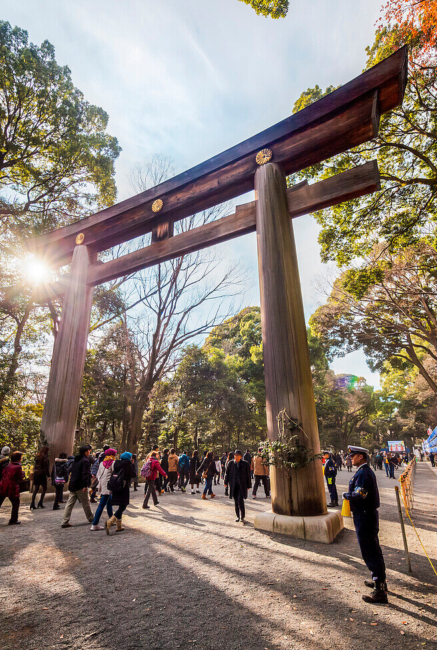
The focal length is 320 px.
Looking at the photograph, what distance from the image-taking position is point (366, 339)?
22.7 metres

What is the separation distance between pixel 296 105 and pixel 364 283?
7.31m

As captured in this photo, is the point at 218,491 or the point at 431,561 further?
the point at 218,491

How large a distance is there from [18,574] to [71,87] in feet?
54.3

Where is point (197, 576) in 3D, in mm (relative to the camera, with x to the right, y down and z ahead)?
(-251, 3021, 3689)

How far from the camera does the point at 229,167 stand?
8.22 meters

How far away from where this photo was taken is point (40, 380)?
52.2 feet

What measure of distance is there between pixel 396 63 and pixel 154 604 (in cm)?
915

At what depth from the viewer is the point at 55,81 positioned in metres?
13.3

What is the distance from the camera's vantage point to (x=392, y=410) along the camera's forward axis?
51065 mm

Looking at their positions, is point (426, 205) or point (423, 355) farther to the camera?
point (423, 355)

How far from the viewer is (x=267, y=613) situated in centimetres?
285

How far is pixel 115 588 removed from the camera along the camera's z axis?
3.38 metres

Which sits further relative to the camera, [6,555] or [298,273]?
[298,273]

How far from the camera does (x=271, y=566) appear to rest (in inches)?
157

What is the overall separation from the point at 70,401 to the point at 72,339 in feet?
6.55

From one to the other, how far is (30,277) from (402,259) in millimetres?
16947

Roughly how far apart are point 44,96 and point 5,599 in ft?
53.5

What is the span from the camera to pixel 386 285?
1581 cm

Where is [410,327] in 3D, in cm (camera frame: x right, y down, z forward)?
(1080, 15, 1784)

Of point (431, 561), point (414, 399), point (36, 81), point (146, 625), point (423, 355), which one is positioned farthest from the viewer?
point (414, 399)

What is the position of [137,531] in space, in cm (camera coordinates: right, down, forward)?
(-154, 393, 587)

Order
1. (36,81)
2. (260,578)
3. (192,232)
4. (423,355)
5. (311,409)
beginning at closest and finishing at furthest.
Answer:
(260,578) → (311,409) → (192,232) → (36,81) → (423,355)
